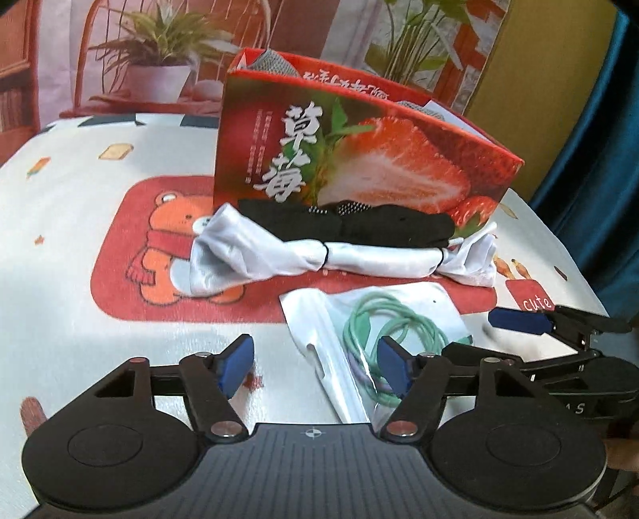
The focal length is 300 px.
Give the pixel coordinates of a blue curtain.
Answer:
[599, 160]

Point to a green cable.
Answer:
[380, 315]

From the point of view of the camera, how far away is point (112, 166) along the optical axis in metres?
0.261

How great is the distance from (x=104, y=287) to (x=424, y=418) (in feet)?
0.660

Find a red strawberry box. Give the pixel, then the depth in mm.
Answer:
(360, 152), 218 mm

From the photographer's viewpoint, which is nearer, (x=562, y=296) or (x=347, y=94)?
(x=347, y=94)

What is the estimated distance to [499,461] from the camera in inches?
1.63

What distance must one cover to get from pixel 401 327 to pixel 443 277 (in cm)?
9.1

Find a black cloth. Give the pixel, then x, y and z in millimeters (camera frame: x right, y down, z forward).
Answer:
(360, 226), at (37, -34, 234)

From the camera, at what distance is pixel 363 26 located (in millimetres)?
438

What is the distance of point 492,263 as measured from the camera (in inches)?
10.49

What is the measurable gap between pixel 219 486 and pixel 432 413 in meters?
0.052

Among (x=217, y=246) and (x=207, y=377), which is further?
(x=217, y=246)

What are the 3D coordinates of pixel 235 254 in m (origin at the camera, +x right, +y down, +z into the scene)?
(-0.045, -0.008, 0.169)

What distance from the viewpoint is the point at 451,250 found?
0.256 metres

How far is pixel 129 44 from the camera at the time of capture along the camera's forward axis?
366 mm

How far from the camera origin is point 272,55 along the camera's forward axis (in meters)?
0.244

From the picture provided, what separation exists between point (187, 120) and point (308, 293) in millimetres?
361

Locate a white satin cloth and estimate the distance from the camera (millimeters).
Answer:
[372,260], 226 millimeters

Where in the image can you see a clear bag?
[320,319]

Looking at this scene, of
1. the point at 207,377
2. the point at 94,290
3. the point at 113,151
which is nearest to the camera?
the point at 207,377

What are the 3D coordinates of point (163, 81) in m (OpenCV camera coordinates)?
(-0.298, -0.370, 0.449)

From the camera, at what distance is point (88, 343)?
0.138 meters
